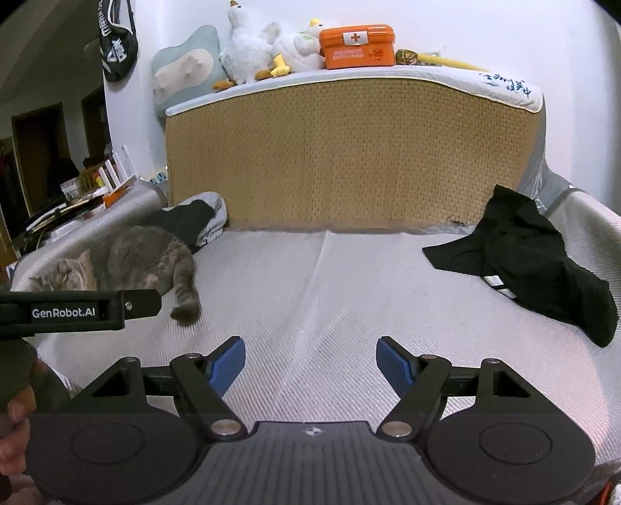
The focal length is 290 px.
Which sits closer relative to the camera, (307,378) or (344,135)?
(307,378)

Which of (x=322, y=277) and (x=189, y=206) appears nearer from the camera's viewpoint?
(x=322, y=277)

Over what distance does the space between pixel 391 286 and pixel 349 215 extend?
11.88 inches

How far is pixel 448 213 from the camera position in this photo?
2.265 feet

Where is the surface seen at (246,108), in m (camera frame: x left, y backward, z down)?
(0.187, -0.727, -0.475)

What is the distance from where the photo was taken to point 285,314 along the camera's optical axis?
1.666ft

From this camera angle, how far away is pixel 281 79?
673mm

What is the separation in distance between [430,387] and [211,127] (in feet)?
3.012

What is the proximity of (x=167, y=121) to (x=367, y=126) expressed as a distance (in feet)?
2.188

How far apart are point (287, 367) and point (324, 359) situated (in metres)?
0.055

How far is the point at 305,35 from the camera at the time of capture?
63.3 cm

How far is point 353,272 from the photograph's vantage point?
0.595m

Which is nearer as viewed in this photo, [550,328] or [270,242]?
[550,328]

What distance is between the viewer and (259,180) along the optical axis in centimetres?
80.7

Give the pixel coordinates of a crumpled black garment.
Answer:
[536, 260]

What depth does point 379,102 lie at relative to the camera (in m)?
0.630

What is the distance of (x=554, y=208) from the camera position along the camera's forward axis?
532mm

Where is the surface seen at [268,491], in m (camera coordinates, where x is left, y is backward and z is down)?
(0.007, -0.038, 0.037)
